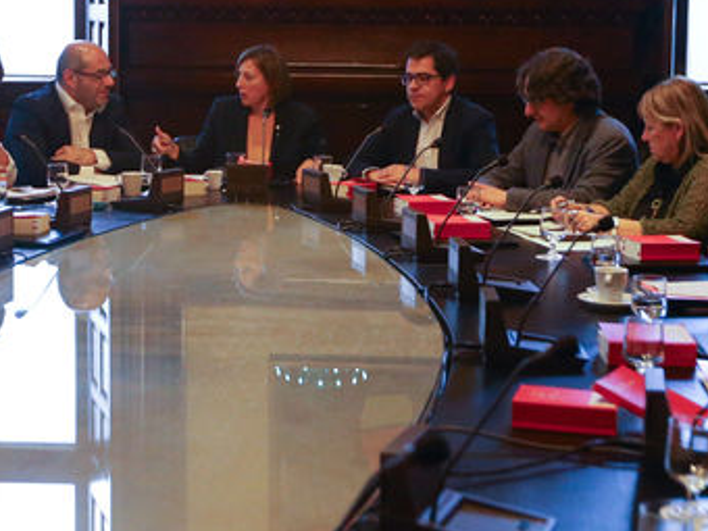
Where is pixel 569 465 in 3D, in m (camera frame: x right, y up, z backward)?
(0.32, -0.30, -2.13)

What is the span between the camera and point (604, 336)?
2.78 meters

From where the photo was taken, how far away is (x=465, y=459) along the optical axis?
2.13m

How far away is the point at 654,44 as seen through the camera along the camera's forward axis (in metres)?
7.05

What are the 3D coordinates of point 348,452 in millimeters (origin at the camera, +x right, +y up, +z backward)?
(-10, -300, -2261)

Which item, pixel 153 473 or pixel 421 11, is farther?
pixel 421 11

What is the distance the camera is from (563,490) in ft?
6.61

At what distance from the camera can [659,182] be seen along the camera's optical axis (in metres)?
4.50

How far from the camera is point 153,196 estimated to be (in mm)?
4912

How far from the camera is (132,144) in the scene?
6.05 m

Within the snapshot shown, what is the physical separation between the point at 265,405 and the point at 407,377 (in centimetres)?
32

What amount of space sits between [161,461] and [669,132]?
8.02 ft

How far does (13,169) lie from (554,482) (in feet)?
12.0

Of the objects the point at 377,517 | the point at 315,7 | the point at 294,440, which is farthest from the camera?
the point at 315,7

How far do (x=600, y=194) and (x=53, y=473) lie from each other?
3155 millimetres

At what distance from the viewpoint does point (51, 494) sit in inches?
79.3

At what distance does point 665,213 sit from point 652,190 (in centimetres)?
14

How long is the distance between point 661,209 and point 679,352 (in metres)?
1.81

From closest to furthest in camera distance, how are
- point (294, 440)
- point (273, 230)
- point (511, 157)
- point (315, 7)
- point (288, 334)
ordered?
point (294, 440), point (288, 334), point (273, 230), point (511, 157), point (315, 7)

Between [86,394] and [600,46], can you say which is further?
[600,46]

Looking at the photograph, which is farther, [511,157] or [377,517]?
[511,157]

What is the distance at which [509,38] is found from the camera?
6956 millimetres

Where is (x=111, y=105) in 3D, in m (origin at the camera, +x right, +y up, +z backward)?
(-1.06, 0.70, -5.98)
